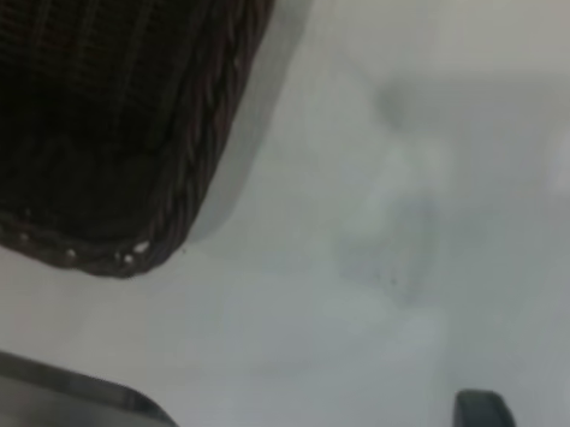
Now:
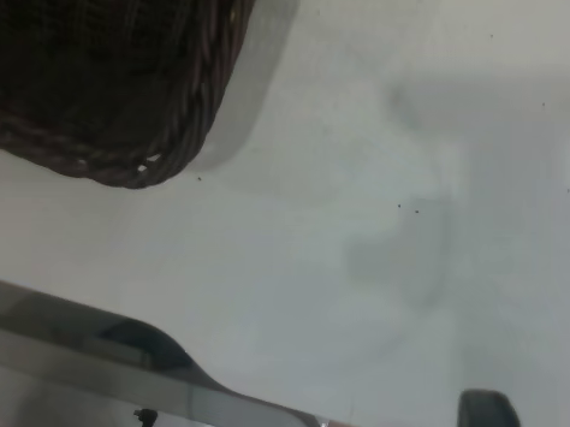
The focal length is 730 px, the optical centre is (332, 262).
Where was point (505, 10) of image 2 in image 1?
[475, 94]
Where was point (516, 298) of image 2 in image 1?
[488, 364]
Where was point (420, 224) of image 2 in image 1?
[396, 293]
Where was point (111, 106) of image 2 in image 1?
[98, 193]
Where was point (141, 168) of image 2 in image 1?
[128, 259]
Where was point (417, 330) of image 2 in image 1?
[394, 394]
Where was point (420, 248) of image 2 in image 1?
[396, 316]
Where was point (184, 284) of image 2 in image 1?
[168, 351]
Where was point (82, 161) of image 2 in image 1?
[71, 252]
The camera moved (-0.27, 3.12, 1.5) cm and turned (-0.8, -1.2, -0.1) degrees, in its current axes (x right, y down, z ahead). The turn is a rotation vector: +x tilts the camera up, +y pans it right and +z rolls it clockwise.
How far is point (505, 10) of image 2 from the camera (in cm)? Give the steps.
In image 1: (475, 94)
Lens distortion: small
Without the rotation = (475, 94) rotated by (0.8, 1.2, 0.1) degrees = (492, 83)
Shift in y = 83 − 10 = 73 px
Pixels from centre = 83 − 262 = -179 px
Depth = (focal length × move down − pixels from centre × move ahead) ÷ shift = (730 × 3.12 − (-179) × 1.5) ÷ 73 = (2277.6 − (-268.5)) ÷ 73 = 2546.1 ÷ 73 = 34.9 cm
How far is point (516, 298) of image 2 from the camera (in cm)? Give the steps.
In image 1: (488, 364)
Lens distortion: small
Without the rotation = (488, 364) rotated by (0.8, 1.2, 0.1) degrees = (504, 354)
Shift in y = 354 − 298 = 56 px
Pixels from centre = 354 − 262 = 92 px
Depth = (focal length × move down − pixels from centre × move ahead) ÷ shift = (730 × 3.12 − 92 × 1.5) ÷ 56 = (2277.6 − 138) ÷ 56 = 2139.6 ÷ 56 = 38.2 cm
